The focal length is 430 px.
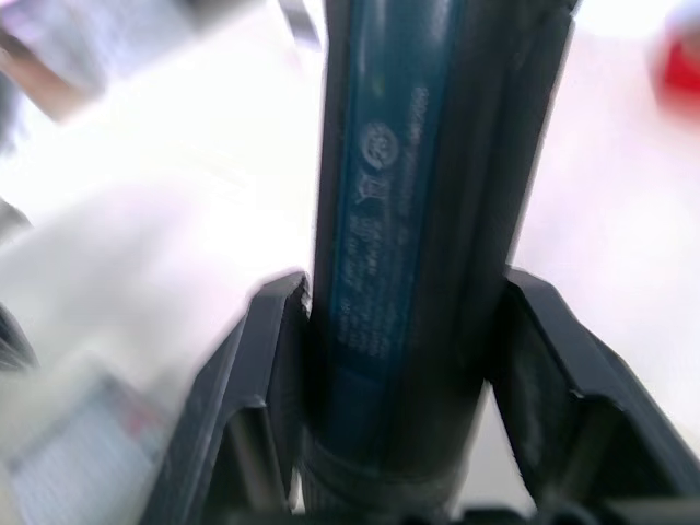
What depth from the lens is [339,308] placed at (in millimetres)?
69

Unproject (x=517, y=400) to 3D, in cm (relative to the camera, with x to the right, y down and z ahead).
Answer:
(2.7, 2.3, 6.8)

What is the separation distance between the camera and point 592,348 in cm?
6.2

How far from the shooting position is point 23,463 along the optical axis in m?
0.227

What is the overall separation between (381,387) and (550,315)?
0.029 m

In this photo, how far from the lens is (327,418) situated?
0.078 meters

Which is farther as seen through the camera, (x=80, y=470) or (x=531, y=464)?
(x=80, y=470)

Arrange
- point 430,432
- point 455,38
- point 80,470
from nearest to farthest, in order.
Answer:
point 455,38 → point 430,432 → point 80,470

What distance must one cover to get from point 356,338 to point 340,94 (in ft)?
0.122

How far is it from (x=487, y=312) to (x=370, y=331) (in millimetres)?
19

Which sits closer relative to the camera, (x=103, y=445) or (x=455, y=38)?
(x=455, y=38)

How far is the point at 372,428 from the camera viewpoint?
7.4 cm

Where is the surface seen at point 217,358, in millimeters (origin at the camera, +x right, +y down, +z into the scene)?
(-20, 15, 64)

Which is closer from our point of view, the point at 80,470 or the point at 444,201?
the point at 444,201

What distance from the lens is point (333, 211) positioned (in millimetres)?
66

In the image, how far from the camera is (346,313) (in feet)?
0.225

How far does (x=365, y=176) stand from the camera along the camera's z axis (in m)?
0.060

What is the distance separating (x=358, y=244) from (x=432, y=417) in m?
0.034

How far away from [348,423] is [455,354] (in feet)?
0.076

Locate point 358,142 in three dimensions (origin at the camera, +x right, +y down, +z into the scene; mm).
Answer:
(1, -16, 60)

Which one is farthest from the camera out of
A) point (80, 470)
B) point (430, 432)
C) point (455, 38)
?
point (80, 470)

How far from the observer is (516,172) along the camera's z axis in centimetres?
6.1
